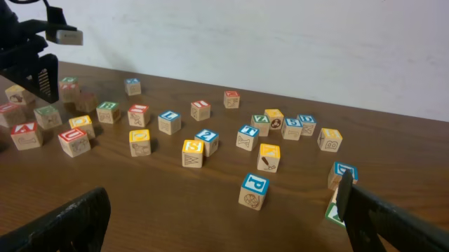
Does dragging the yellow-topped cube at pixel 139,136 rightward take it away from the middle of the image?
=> no
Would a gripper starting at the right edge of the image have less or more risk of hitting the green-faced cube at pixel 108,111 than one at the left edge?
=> less
